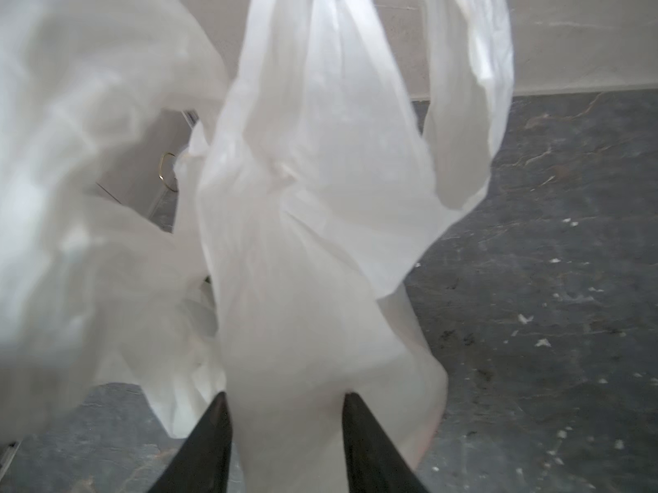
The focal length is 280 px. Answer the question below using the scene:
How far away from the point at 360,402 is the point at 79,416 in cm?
47.6

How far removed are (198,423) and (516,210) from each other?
41.7 cm

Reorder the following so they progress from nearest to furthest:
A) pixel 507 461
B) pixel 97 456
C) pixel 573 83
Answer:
1. pixel 507 461
2. pixel 97 456
3. pixel 573 83

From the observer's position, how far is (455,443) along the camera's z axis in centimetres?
27.8

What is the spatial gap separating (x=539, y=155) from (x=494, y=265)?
0.17 metres

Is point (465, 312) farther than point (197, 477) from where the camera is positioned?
Yes

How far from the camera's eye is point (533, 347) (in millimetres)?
307

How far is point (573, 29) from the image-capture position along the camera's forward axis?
0.42 m

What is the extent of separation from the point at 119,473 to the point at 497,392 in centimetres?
43.0

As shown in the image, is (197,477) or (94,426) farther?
(94,426)

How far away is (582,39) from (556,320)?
14.39 inches

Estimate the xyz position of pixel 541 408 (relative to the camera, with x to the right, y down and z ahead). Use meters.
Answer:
(0.190, 0.138, 0.283)

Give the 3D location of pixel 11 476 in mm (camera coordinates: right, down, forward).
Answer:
(-428, 294, 314)

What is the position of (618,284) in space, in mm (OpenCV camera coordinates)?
(287, 35, 324)

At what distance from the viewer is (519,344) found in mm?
310

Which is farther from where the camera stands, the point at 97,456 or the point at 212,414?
the point at 97,456

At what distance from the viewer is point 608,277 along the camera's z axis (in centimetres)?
32.8

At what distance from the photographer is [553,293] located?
32.8 cm

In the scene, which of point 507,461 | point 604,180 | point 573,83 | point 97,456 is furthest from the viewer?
point 573,83

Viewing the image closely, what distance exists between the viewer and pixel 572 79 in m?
0.46

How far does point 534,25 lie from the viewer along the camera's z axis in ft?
1.38

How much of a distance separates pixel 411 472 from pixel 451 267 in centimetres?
31.6

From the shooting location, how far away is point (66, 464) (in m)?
0.31
